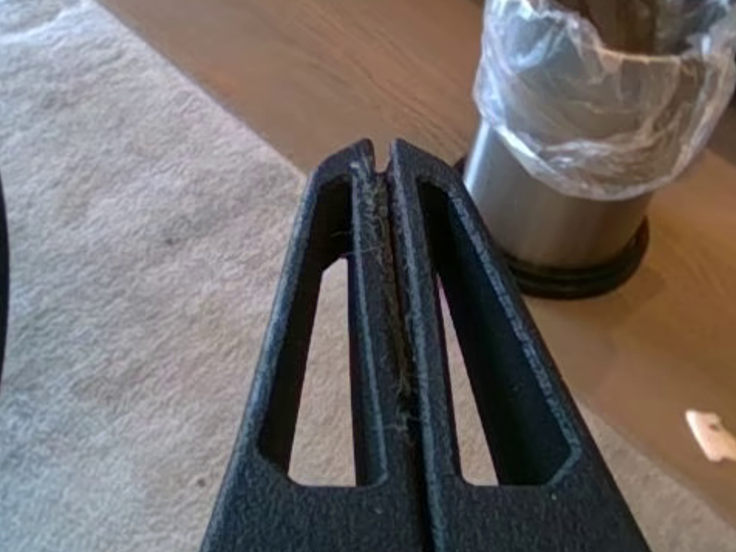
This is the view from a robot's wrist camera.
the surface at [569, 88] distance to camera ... 34.8 inches
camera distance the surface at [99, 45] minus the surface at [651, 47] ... 11.1 inches
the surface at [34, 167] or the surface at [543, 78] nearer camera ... The surface at [543, 78]
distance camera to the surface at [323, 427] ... 37.5 inches
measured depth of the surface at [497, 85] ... 37.2 inches
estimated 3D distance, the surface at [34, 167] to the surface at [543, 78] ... 22.8 inches
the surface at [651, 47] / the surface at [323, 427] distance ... 18.9 inches
